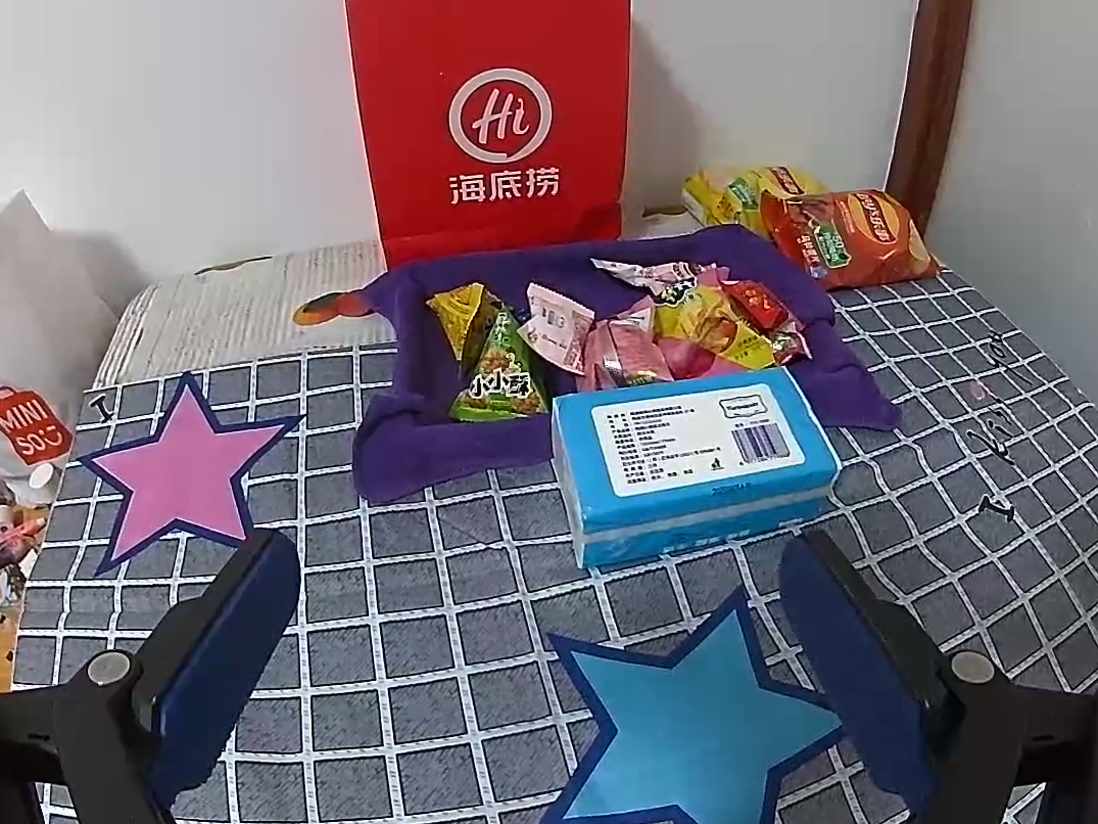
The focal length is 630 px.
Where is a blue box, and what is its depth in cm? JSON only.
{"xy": [672, 465], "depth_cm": 33.0}
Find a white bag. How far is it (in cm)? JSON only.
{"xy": [8, 322], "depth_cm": 42.6}
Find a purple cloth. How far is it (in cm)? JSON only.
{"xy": [411, 447], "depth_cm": 37.8}
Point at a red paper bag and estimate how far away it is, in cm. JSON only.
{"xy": [490, 78], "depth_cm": 46.1}
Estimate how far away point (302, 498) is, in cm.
38.3
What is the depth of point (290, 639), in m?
0.30
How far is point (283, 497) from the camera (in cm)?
38.2
